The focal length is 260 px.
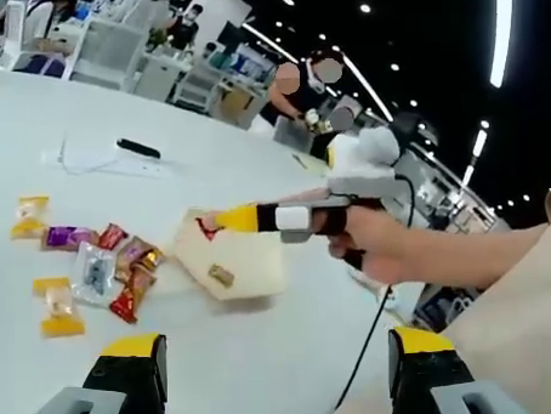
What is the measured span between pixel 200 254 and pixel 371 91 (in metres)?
5.407

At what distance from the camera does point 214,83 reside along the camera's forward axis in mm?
2928

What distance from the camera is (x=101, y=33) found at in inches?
39.43

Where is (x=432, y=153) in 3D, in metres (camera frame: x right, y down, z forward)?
(3.446, -1.191, 4.811)

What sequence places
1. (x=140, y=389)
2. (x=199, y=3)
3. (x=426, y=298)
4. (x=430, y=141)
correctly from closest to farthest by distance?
(x=140, y=389) → (x=426, y=298) → (x=199, y=3) → (x=430, y=141)

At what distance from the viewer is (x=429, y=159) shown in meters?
4.714

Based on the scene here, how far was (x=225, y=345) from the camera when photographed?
0.990 feet

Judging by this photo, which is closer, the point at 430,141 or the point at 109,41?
the point at 109,41

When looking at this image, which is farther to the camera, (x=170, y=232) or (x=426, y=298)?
(x=426, y=298)

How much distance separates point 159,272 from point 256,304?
0.165m

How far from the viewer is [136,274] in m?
0.293

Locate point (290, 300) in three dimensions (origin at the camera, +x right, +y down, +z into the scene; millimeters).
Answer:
(28, 173, 454)

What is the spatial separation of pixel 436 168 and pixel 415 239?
5558mm

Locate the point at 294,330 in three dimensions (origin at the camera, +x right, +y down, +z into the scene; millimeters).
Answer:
(32, 206, 393)

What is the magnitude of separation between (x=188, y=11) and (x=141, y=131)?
367.2 centimetres

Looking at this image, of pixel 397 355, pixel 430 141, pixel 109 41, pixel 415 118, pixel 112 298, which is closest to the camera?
pixel 397 355

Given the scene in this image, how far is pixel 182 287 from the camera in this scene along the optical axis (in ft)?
1.123

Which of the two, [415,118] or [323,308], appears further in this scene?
[415,118]

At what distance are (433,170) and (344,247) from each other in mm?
5545

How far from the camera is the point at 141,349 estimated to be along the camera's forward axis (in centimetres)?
8.3

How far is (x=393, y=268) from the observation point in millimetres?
237

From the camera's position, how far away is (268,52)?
4692mm

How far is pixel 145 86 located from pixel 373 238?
114.09 inches
